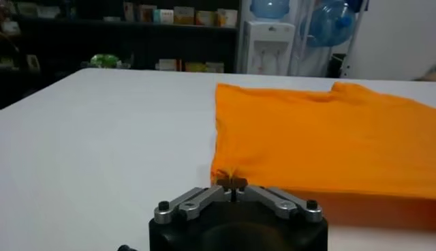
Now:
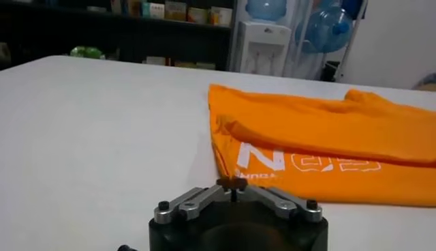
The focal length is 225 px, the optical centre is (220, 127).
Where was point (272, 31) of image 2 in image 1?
[276, 29]
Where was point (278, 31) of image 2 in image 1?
[282, 28]
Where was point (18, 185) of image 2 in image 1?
[85, 166]
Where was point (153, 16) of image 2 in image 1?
[163, 21]
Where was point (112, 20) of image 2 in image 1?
[126, 28]
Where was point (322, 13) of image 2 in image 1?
[325, 8]
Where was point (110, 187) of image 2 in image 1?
[144, 166]
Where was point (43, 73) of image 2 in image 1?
[80, 84]
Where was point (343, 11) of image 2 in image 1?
[345, 5]
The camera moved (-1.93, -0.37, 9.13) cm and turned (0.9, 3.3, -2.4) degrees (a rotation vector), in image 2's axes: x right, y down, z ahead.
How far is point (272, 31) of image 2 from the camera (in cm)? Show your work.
Match in image 1: (276, 29)
Lens distortion: small
Without the rotation = (276, 29) rotated by (-0.9, -3.3, 2.4) degrees = (266, 37)
Disparity in x = 266 - 272 = -6 px, too small to triangulate
Depth ~ 138.9 cm
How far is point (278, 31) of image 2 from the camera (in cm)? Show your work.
Match in image 1: (282, 28)
Lens distortion: small
Without the rotation = (282, 28) rotated by (-0.9, -3.3, 2.4) degrees = (272, 36)
Disparity in x = 272 - 278 = -6 px, too small to triangulate
Depth ~ 139.2 cm
